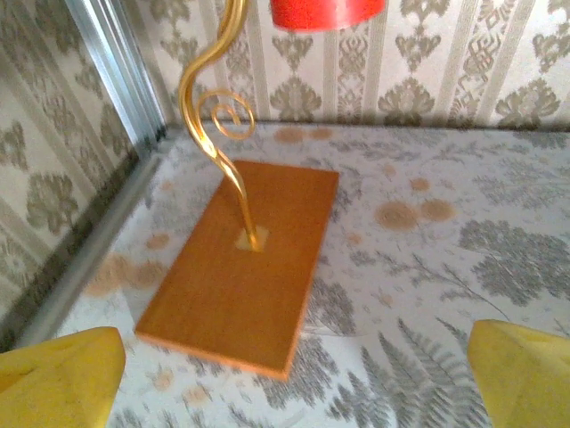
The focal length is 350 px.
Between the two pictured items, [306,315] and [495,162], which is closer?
[306,315]

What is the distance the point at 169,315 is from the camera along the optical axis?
26.5 cm

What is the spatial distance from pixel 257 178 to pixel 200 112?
0.188m

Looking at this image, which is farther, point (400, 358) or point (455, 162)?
point (455, 162)

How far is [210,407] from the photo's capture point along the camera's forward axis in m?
0.235

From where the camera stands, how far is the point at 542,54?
0.371 metres

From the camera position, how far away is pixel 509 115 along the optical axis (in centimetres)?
42.4

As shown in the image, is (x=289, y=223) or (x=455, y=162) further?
(x=455, y=162)

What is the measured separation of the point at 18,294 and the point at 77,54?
0.264m

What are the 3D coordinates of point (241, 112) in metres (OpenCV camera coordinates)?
(-0.064, -0.141, 0.482)

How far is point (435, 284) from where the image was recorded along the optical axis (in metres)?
0.287

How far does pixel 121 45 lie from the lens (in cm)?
42.2

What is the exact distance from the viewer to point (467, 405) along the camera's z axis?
0.225 meters

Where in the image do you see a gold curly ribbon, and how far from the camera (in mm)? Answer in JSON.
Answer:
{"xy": [218, 125], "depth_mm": 461}

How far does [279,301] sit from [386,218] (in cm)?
14.1

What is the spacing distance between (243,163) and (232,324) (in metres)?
0.189

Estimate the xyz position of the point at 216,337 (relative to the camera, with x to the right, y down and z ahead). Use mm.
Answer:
(-52, 89, 251)

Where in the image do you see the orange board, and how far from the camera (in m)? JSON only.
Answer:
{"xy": [240, 259], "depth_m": 0.298}

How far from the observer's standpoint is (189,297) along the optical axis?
0.902 ft
